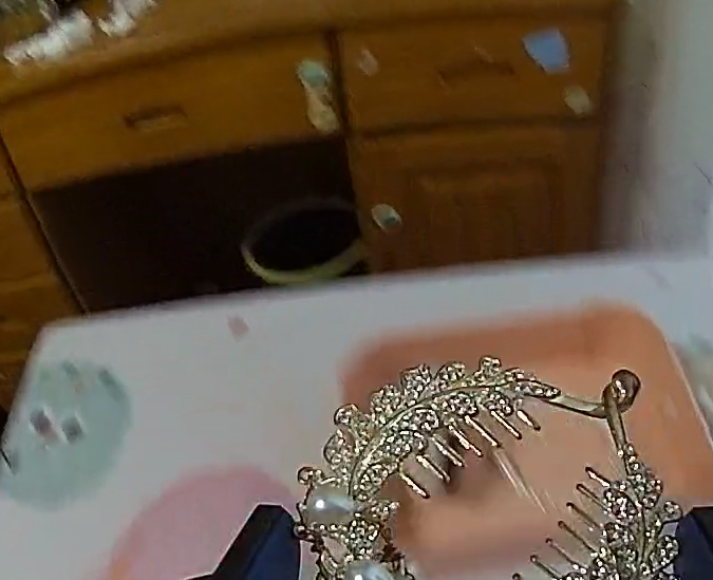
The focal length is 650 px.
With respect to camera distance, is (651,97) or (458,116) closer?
(651,97)

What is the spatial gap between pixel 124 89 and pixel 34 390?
479mm

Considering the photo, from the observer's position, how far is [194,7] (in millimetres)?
814

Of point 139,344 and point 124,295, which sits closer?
point 139,344

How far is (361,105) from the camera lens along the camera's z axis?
0.801 meters

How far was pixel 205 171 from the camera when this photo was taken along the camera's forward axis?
4.325 ft

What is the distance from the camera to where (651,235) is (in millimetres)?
738

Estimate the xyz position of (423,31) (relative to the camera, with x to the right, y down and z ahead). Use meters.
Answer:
(0.069, -0.309, 0.730)

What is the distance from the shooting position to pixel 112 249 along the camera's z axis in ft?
3.773

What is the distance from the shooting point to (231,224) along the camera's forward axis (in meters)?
1.404

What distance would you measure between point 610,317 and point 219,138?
2.048 feet

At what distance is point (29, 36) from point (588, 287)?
3.070ft

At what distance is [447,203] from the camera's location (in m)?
0.898

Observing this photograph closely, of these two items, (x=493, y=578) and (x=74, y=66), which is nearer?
(x=493, y=578)

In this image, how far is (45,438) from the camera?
15.80 inches

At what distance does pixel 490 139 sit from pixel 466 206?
0.110 meters

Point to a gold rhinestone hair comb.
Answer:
[493, 544]

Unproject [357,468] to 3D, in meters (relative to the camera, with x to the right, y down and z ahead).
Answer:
(0.000, 0.035, 0.124)
